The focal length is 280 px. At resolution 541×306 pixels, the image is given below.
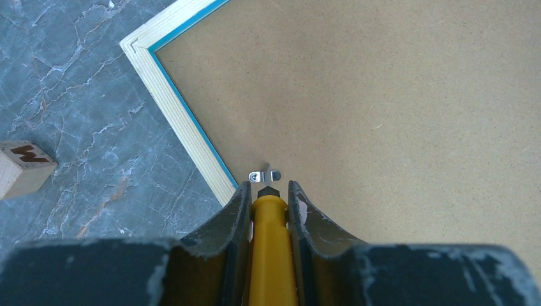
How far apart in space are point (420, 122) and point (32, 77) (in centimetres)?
29.0

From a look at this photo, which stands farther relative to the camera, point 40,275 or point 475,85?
point 475,85

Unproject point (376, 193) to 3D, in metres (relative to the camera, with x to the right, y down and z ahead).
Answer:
(0.072, 0.028, 0.195)

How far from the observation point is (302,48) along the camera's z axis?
0.195 metres

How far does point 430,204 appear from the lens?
19.3 cm

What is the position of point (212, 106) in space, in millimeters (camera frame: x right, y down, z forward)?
(-46, -34, 202)

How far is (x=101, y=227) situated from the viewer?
0.219 metres

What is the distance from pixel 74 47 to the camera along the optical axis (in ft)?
0.679

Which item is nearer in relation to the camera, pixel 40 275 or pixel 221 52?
pixel 40 275

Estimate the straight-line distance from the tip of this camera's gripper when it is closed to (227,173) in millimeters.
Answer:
58

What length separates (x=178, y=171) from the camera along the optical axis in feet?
0.695

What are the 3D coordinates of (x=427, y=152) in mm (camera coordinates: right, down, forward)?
(106, -1, 190)

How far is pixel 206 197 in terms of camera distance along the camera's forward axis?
21.2 centimetres

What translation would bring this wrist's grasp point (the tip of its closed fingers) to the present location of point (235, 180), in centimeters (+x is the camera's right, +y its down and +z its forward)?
(-2.7, 0.1, 5.2)

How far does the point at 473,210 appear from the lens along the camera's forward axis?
0.191 meters

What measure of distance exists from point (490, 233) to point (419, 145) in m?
0.080

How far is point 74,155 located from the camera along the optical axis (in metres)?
0.215

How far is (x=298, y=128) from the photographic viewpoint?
0.642 feet

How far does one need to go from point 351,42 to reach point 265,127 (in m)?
0.084

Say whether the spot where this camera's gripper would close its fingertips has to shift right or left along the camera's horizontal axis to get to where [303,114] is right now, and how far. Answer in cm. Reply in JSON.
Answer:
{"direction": "right", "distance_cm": 2.2}

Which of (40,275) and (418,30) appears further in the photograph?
(418,30)

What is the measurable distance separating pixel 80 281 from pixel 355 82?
18.8 cm

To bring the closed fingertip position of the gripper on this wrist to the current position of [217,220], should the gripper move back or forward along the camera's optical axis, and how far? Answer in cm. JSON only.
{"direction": "back", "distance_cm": 5.6}

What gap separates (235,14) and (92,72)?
11.8 cm

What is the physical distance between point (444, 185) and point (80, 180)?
0.273 m
